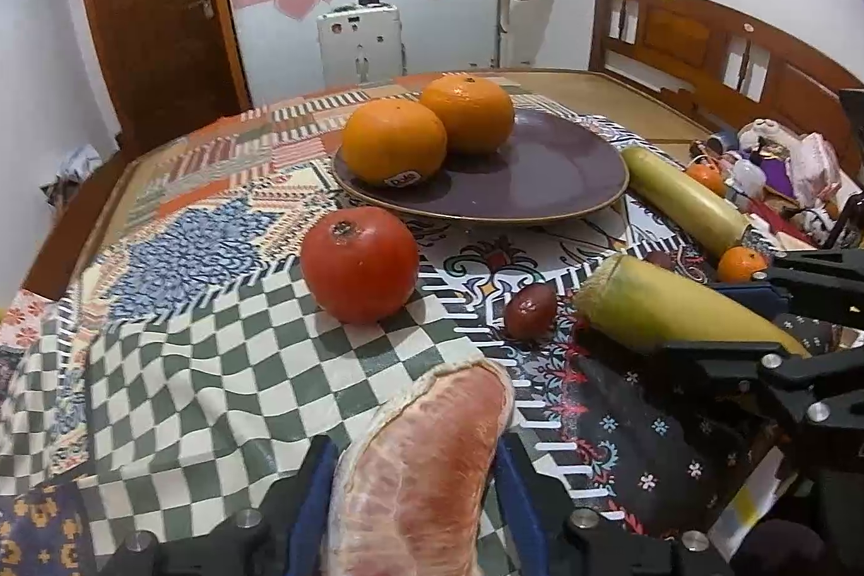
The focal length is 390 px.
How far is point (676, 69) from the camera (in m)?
0.901
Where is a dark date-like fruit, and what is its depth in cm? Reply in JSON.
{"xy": [531, 313], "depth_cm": 14.6}
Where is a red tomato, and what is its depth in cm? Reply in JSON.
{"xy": [359, 256], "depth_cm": 13.8}
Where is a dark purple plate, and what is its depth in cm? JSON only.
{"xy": [555, 170], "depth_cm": 23.3}
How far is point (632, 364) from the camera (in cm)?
14.3
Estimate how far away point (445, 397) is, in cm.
11.9
